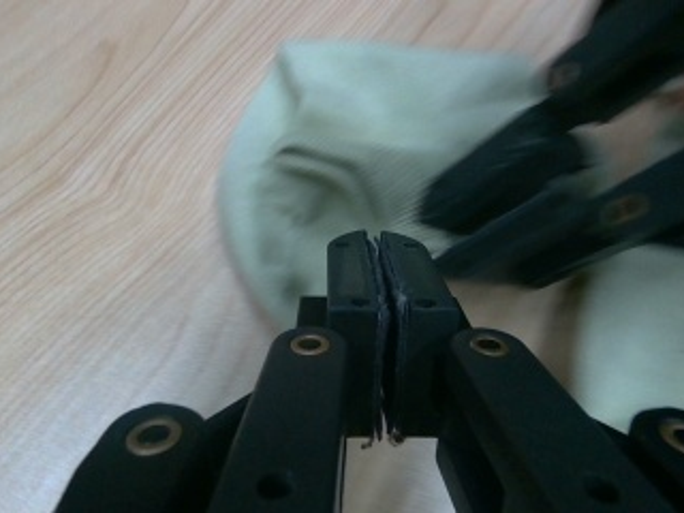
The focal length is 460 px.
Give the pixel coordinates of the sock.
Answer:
(358, 161)

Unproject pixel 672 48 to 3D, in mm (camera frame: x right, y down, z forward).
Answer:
(66, -42, 94)

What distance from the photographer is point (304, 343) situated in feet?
0.236

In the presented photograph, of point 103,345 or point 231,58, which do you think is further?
point 231,58

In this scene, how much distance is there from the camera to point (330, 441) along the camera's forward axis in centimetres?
5.2

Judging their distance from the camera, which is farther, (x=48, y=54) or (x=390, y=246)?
(x=48, y=54)

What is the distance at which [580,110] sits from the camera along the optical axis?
0.342ft

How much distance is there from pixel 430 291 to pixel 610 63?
65 mm

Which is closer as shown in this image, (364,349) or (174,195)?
(364,349)

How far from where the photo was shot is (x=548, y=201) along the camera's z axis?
0.101 meters

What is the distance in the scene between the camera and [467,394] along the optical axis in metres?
0.062

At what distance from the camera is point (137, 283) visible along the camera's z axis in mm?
131

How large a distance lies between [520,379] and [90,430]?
10.5cm

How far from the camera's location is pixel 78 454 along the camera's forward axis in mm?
111

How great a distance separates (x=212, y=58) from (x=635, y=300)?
160 millimetres

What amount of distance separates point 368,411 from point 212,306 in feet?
0.220

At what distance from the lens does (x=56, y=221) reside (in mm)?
139

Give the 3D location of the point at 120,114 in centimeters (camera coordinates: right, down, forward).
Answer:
(-7.7, -5.0, 15.8)
